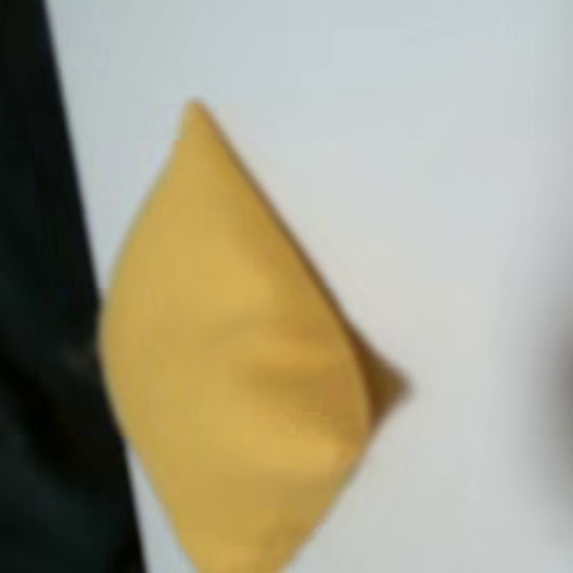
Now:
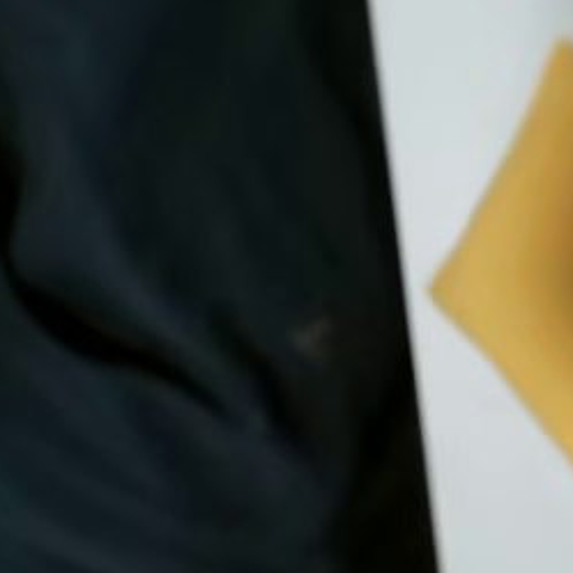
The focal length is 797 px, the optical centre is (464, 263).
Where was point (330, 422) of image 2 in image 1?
[101, 448]
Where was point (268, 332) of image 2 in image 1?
[31, 348]
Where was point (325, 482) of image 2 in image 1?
[97, 508]
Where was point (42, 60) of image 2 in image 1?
out of view
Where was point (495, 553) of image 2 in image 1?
out of view
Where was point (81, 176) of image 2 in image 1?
out of view
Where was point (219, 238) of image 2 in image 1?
out of view
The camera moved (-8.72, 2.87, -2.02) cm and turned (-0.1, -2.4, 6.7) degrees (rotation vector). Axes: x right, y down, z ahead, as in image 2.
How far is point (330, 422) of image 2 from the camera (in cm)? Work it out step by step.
Match in image 1: (101, 448)
Lens distortion: small
With the camera's turn undone = (101, 448) rotated by (0.1, 2.4, -6.7) degrees = (164, 482)
Shift in x = 164 - 330 = -166 px
Pixels from centre = 164 - 464 = -300 px
Depth = (focal length · move right - pixels from centre · move ahead) / shift = (797 · (-8.72) - (-300) · (-2.02)) / (-166) = (-6949.84 - 606) / (-166) = -7555.84 / (-166) = 45.5 cm
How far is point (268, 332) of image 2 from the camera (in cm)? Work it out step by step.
Match in image 1: (31, 348)
Lens distortion: small
With the camera's turn undone = (31, 348) rotated by (0.1, 2.4, -6.7) degrees = (86, 392)
Shift in x = 86 - 268 = -182 px
Pixels from centre = 86 - 464 = -378 px
Depth = (focal length · move right - pixels from centre · move ahead) / shift = (797 · (-8.72) - (-378) · (-2.02)) / (-182) = (-6949.84 - 763.56) / (-182) = -7713.4 / (-182) = 42.4 cm
